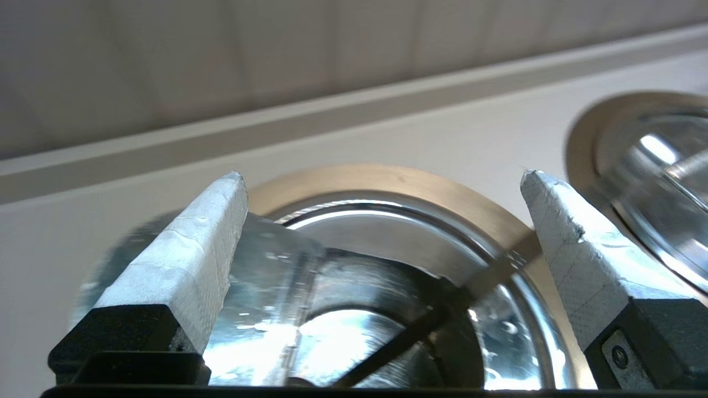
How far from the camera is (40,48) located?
0.215 metres

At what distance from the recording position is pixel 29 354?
0.672 ft

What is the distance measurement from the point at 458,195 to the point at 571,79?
0.231m

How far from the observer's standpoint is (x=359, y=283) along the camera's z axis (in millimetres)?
239

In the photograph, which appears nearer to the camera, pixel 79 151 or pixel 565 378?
pixel 565 378

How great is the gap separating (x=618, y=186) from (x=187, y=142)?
349mm

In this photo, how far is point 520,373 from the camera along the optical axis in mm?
206

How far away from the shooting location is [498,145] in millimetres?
330

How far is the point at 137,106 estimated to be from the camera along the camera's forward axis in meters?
0.268

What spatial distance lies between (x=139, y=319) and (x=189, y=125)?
245 millimetres

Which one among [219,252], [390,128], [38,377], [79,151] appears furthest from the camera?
[390,128]

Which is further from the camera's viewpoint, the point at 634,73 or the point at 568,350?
the point at 634,73

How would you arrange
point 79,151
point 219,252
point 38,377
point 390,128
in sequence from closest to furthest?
point 219,252 → point 38,377 → point 79,151 → point 390,128

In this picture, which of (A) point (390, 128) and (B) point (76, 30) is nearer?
(B) point (76, 30)

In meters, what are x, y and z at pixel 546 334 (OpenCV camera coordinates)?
(0.118, 0.081, 0.220)

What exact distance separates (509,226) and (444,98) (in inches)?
5.76

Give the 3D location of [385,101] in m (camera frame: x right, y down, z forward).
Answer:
(0.028, -0.092, 0.326)

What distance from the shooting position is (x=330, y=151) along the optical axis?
0.310 m

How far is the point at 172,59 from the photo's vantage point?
0.819ft

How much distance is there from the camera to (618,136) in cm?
33.0

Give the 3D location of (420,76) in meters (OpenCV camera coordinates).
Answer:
(0.065, -0.124, 0.351)

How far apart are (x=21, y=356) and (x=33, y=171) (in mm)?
125

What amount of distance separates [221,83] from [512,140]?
259mm
